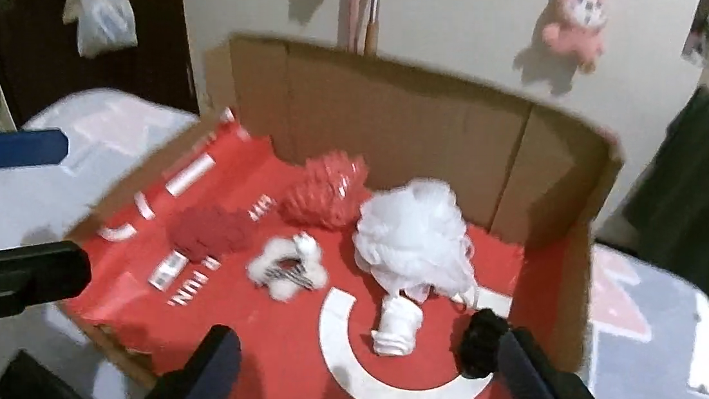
> After spinning the image half a turn, is the cardboard box @ <552, 151> on the right-hand side?
A) yes
B) no
B
> If you number the objects in this photo along a horizontal line so that the black soft ball gets a larger number than the white fluffy bunny scrunchie, do you start counting from the left or right?
A) left
B) right
A
